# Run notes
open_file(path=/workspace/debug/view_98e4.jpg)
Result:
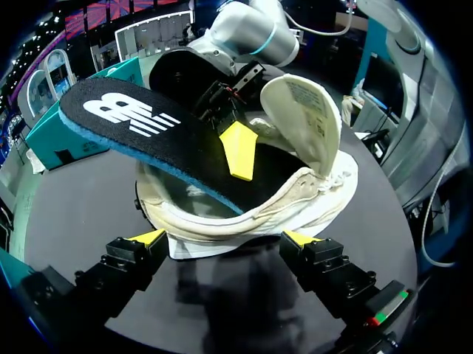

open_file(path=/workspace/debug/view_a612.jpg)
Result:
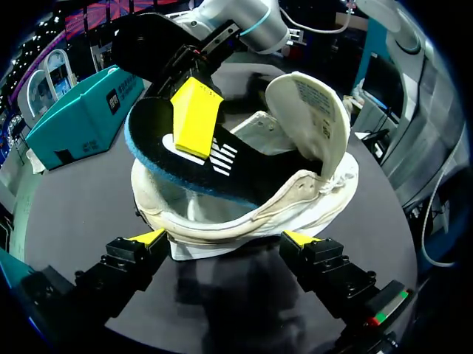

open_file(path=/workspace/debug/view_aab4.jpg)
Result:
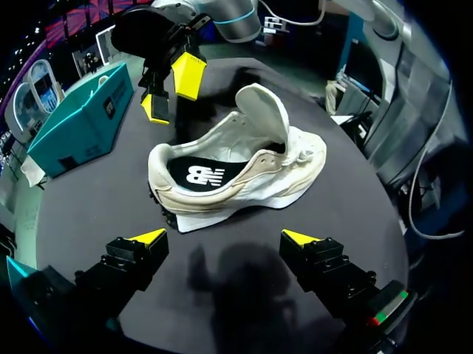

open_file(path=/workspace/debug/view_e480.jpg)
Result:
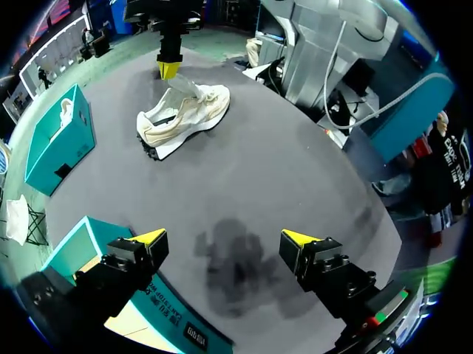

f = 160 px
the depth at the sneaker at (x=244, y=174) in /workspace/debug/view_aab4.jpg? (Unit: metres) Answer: 0.151
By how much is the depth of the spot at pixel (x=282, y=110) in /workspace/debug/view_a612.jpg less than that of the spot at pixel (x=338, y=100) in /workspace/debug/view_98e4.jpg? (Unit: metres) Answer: 2.026
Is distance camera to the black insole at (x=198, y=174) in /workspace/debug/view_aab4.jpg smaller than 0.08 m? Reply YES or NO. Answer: NO
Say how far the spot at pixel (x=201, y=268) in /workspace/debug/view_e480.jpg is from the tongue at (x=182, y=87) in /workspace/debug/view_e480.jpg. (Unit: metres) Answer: 0.404
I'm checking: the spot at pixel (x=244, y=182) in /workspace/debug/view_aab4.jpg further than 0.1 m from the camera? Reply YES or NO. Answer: YES
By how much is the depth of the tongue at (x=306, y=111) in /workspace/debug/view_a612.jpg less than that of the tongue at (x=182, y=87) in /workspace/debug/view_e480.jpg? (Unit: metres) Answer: 0.222
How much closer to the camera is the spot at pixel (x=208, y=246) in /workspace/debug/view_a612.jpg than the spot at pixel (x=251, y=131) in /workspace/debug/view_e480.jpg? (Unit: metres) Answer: 0.279
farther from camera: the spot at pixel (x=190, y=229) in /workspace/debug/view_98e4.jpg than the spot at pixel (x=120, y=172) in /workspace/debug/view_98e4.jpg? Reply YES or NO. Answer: NO
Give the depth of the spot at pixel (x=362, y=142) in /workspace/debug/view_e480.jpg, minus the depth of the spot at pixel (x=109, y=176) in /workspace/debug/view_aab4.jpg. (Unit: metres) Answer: 0.944
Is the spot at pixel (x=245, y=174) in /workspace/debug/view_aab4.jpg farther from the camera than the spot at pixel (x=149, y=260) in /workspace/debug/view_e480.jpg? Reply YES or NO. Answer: YES
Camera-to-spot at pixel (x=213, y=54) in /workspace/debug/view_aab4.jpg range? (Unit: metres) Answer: 2.816
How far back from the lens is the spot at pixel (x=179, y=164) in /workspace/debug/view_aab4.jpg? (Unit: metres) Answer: 0.177
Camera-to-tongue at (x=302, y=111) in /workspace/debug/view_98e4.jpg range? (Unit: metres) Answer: 0.105
